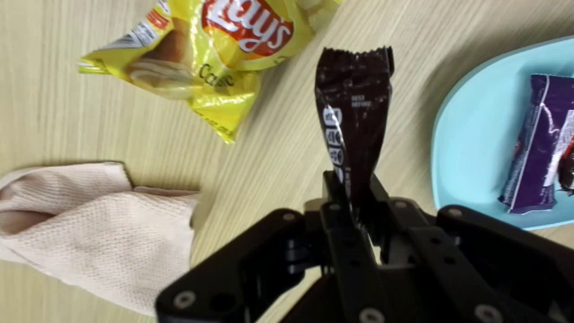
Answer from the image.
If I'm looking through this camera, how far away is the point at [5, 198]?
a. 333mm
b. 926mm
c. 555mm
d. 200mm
a. 333mm
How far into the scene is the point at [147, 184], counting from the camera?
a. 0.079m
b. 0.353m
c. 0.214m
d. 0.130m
b. 0.353m
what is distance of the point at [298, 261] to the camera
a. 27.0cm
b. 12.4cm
b. 12.4cm
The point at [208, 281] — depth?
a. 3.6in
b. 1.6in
a. 3.6in
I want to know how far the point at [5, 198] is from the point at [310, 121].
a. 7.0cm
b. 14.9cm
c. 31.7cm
c. 31.7cm
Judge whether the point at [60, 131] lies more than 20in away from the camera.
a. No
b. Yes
a. No
